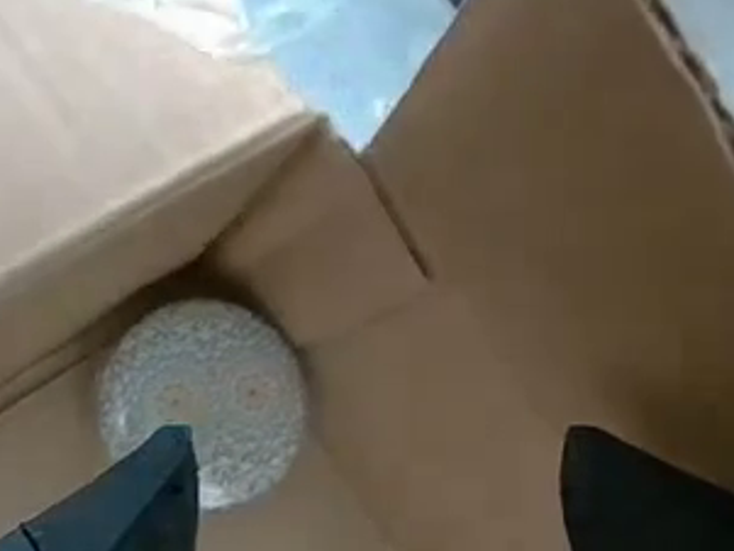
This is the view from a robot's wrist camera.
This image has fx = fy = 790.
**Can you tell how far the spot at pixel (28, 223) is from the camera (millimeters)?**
142

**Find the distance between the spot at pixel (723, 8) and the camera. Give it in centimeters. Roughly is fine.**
173

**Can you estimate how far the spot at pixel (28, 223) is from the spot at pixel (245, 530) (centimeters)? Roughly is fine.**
16

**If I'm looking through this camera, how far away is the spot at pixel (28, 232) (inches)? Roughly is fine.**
6

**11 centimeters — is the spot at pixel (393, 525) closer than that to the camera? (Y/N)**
N

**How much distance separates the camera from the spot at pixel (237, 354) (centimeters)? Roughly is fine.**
23

